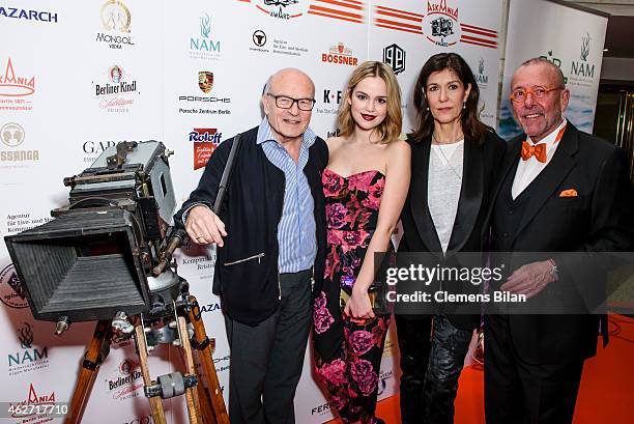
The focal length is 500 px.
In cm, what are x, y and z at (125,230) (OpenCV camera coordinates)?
(-47, 5, 122)

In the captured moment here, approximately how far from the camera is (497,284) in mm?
2053

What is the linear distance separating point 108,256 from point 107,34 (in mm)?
1188

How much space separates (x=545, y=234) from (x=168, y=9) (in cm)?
188

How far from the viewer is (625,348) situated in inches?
160

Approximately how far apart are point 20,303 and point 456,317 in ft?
6.14

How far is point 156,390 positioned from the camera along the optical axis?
1408 millimetres

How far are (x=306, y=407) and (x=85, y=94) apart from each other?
6.88ft

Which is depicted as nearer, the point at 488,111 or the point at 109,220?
the point at 109,220

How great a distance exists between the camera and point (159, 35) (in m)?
2.25

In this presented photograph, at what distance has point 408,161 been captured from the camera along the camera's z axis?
213 centimetres

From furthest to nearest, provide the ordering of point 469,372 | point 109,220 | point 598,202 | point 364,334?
1. point 469,372
2. point 364,334
3. point 598,202
4. point 109,220

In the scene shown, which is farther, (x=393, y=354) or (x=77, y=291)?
(x=393, y=354)

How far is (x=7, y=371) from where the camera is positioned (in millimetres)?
2111

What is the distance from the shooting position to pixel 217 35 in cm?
241

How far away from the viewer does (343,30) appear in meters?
2.89

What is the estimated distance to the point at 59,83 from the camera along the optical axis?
206 cm

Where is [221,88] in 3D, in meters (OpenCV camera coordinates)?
(-0.48, -0.61, 2.46)

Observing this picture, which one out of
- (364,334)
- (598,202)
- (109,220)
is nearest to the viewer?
(109,220)

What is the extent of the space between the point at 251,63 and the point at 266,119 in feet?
2.05

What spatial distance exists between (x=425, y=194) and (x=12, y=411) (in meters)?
2.01

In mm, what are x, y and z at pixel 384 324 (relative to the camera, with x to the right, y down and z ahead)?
(305, 508, 2229)
